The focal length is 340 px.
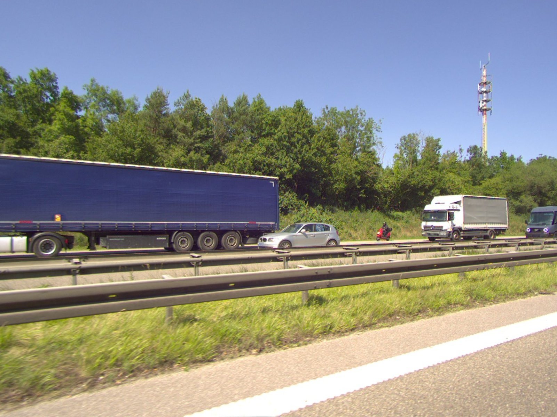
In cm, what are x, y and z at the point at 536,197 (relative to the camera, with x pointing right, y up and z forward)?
(4656, 191, 6400)

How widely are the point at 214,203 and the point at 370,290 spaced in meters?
13.3

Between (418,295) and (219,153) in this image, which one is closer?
(418,295)

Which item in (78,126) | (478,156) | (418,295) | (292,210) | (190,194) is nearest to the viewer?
(418,295)

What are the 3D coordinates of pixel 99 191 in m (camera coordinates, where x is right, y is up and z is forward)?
(-7.88, 0.70, 14.73)

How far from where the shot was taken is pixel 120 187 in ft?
49.8

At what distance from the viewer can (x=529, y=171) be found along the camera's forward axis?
63949 mm

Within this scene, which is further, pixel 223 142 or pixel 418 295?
pixel 223 142

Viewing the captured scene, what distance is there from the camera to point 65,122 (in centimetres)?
2756

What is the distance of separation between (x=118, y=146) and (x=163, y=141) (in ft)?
27.3

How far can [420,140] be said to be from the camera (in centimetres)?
5939

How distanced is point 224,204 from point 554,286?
13762 mm

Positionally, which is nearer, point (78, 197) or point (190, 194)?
point (78, 197)

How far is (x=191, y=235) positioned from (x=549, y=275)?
540 inches

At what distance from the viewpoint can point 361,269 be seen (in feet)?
17.3

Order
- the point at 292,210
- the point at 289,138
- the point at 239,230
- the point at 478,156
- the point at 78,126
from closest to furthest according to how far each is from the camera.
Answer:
the point at 239,230
the point at 292,210
the point at 78,126
the point at 289,138
the point at 478,156

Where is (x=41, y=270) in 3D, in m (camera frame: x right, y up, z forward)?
(-3.79, -0.95, 5.32)

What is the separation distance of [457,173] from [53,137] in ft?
202

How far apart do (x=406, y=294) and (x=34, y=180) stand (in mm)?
14522

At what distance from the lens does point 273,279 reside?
14.6 ft

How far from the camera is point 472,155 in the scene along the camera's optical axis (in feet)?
207

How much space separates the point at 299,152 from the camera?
3569 centimetres

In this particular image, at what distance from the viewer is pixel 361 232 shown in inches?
696
